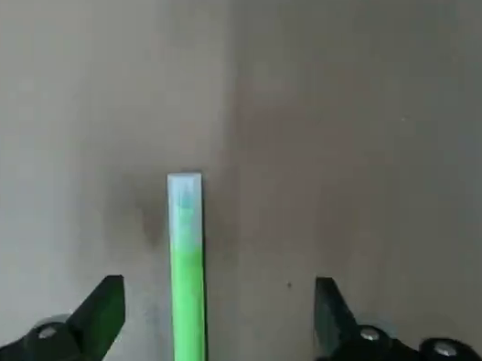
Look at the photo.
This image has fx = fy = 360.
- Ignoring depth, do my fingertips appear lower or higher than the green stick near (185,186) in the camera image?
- lower
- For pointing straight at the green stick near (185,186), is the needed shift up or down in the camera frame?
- up
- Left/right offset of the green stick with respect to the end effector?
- 0.017m left
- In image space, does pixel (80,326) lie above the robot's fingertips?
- no
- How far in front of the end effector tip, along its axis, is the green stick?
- approx. 0.011m
